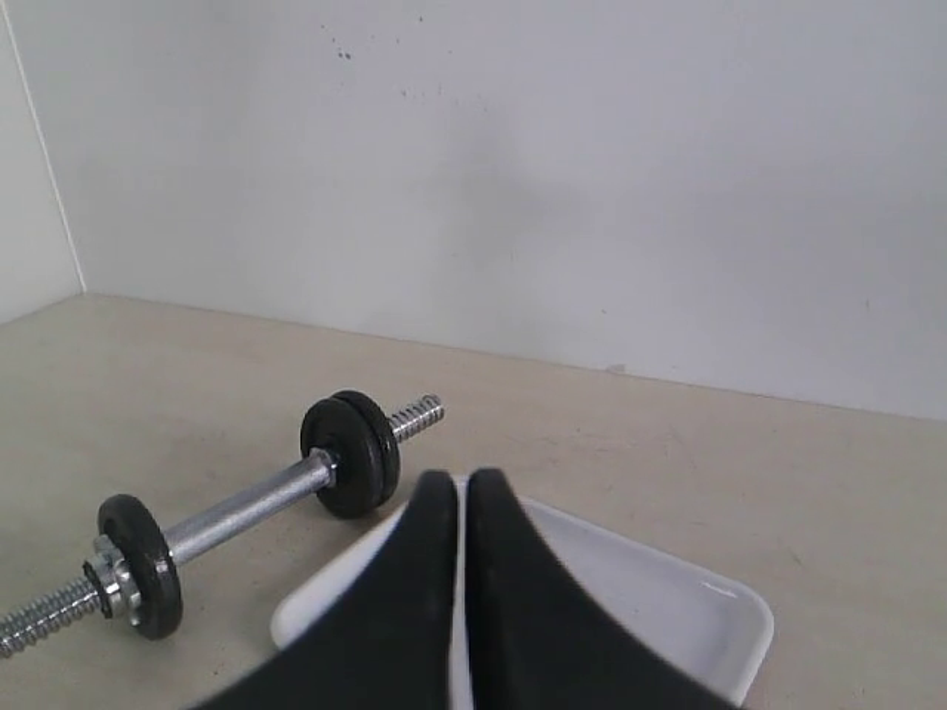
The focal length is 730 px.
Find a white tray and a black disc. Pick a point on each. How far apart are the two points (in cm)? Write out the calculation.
White tray: pixel (699, 617), depth ≈ 43.9 cm
Black disc: pixel (126, 521), depth ≈ 44.0 cm
Offset across the image ≈ 34.7 cm
Depth offset = 44.0 - 43.9 = 0.1 cm
Straight-line distance = √(offset across the image² + depth offset²) = √(34.7² + 0.1²) = 34.7 cm
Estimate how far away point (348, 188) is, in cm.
81.7
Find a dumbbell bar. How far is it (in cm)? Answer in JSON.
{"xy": [349, 465], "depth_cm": 53.4}
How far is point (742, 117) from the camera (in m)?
0.598
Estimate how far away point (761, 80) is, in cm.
58.0
